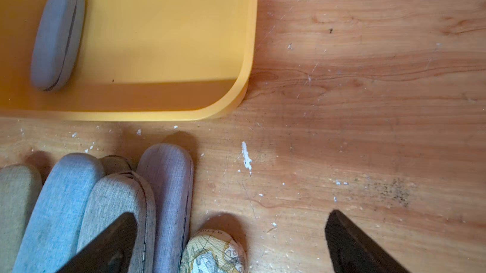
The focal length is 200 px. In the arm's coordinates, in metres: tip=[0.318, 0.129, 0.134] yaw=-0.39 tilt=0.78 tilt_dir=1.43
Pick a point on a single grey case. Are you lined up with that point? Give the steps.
Single grey case: at (58, 35)
Spot straight below the gripper: (261, 195)
Error right in the picture ≈ -0.269 m
Error up in the picture ≈ 0.189 m
Picture right, in the arm's axes = (cos(yaw), sin(yaw)) = (cos(-0.39), sin(-0.39)) = (0.925, -0.380)
Picture up, in the arm's axes = (-sin(yaw), cos(yaw)) = (0.380, 0.925)
Move = error right × picture right + error up × picture up = -0.269 × (0.925, -0.380) + 0.189 × (0.380, 0.925) = (-0.177, 0.277) m
Target = tip + move = (0.318, 0.129) + (-0.177, 0.277) = (0.141, 0.406) m
Length of the move = √((-0.177)² + 0.277²) = 0.329 m
Lined up (within 0.02 m)? 0.329 ≥ 0.02, so no
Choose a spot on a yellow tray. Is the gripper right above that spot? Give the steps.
Yellow tray: at (251, 26)
Spot straight below the gripper: (261, 195)
Error right in the picture ≈ 0.005 m (measured parallel to the ground, though from here the point appears left of the landing spot)
Error up in the picture ≈ 0.128 m
Picture right, in the arm's axes = (cos(yaw), sin(yaw)) = (cos(-0.39), sin(-0.39)) = (0.925, -0.380)
Picture up, in the arm's axes = (-sin(yaw), cos(yaw)) = (0.380, 0.925)
Move = error right × picture right + error up × picture up = 0.005 × (0.925, -0.380) + 0.128 × (0.380, 0.925) = (0.053, 0.117) m
Target = tip + move = (0.318, 0.129) + (0.053, 0.117) = (0.371, 0.246) m
Length of the move = √(0.053² + 0.117²) = 0.128 m
Lined up (within 0.02 m)? 0.128 ≥ 0.02, so no
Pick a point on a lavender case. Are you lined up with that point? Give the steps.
Lavender case: at (168, 196)
Spot straight below the gripper: (261, 195)
Error right in the picture ≈ -0.087 m
Error up in the picture ≈ 0.000 m
Picture right, in the arm's axes = (cos(yaw), sin(yaw)) = (cos(-0.39), sin(-0.39)) = (0.925, -0.380)
Picture up, in the arm's axes = (-sin(yaw), cos(yaw)) = (0.380, 0.925)
Move = error right × picture right + error up × picture up = -0.087 × (0.925, -0.380) + 0.000 × (0.380, 0.925) = (-0.080, 0.033) m
Target = tip + move = (0.318, 0.129) + (-0.080, 0.033) = (0.238, 0.162) m
Length of the move = √((-0.080)² + 0.033²) = 0.087 m
Lined up (within 0.02 m)? 0.087 ≥ 0.02, so no
